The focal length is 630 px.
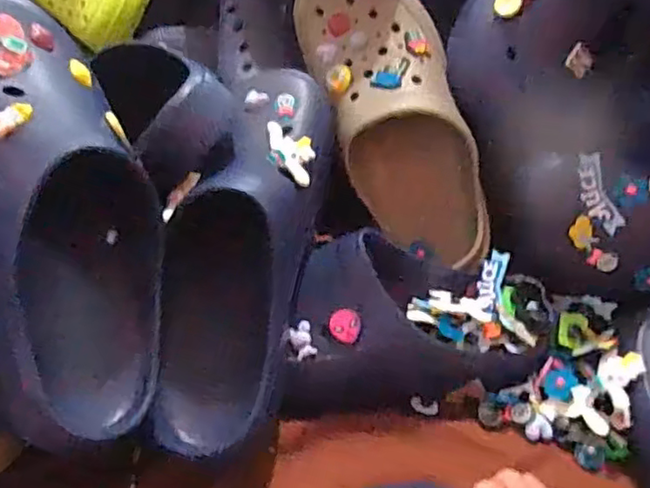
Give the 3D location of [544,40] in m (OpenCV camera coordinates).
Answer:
(0.177, -0.165, 0.516)

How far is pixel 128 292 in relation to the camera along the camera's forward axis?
46.4 cm

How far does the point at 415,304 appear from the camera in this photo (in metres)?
0.512

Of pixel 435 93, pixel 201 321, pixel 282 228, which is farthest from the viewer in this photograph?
pixel 435 93

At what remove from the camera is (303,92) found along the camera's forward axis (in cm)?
51.6

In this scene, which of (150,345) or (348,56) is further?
(348,56)

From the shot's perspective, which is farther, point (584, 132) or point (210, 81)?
point (584, 132)

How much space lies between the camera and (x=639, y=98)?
0.526 m

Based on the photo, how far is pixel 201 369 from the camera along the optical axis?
0.479 meters

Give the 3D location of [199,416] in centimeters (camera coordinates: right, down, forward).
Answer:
(-9.6, 13.3, 47.9)

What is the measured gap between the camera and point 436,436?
489 millimetres

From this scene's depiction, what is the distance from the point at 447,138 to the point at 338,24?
0.137 meters

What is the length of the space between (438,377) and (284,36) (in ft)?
1.127

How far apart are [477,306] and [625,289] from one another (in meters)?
0.124

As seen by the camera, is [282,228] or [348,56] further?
[348,56]

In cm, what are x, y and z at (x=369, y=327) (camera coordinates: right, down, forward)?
(3.3, 6.3, 48.3)

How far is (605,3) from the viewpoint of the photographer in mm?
499

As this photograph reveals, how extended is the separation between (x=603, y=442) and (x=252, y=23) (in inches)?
18.57

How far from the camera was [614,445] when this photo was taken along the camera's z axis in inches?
18.35

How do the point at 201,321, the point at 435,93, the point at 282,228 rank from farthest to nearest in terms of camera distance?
the point at 435,93, the point at 201,321, the point at 282,228

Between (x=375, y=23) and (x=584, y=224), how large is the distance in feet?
0.777

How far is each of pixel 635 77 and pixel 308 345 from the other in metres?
0.340

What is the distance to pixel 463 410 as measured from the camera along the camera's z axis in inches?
19.34
